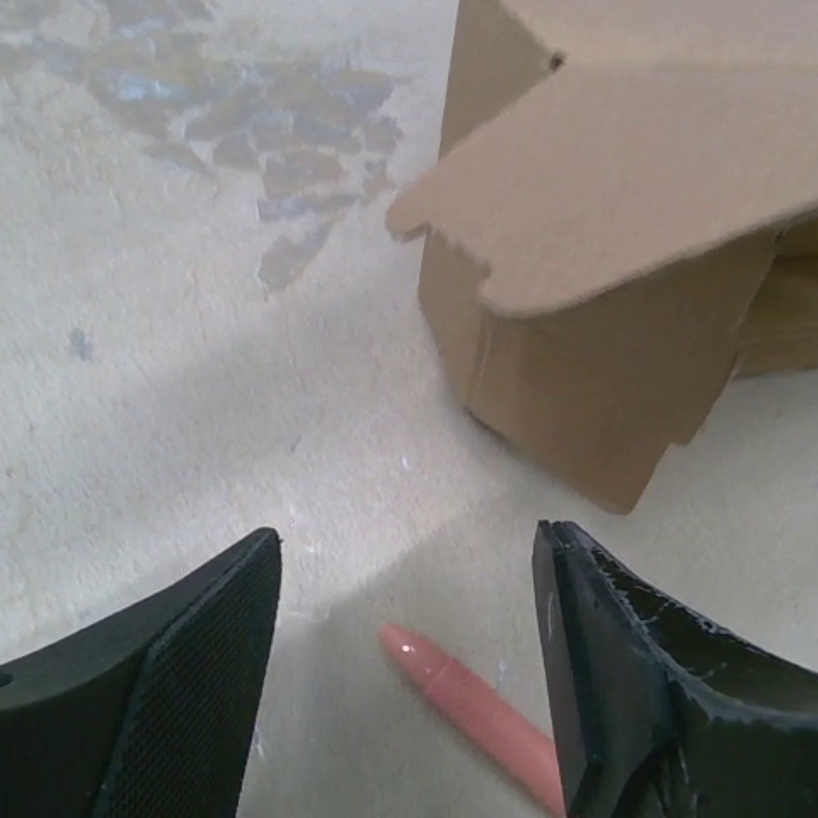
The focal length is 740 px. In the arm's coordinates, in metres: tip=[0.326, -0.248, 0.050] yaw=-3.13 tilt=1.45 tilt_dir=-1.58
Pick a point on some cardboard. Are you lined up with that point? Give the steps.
Cardboard: at (754, 186)
Where the gripper would land, going straight down: (418, 533)
Gap right in the picture ≈ 0.020 m
Gap up in the picture ≈ -0.004 m
Picture right, in the arm's axes = (cos(yaw), sin(yaw)) = (cos(-3.13), sin(-3.13)) = (-1.000, -0.012)
Picture up, in the arm's axes = (-sin(yaw), cos(yaw)) = (0.012, -1.000)
Move = gap right × picture right + gap up × picture up = 0.020 × (-1.000, -0.012) + (-0.004) × (0.012, -1.000) = (-0.020, 0.004) m
New position = tip + move = (0.326, -0.248) + (-0.020, 0.004) = (0.306, -0.244) m
Distance to move = √((-0.020)² + 0.004²) = 0.02040 m
Lined up (within 0.02 m)? 0.02040 ≥ 0.02, so no
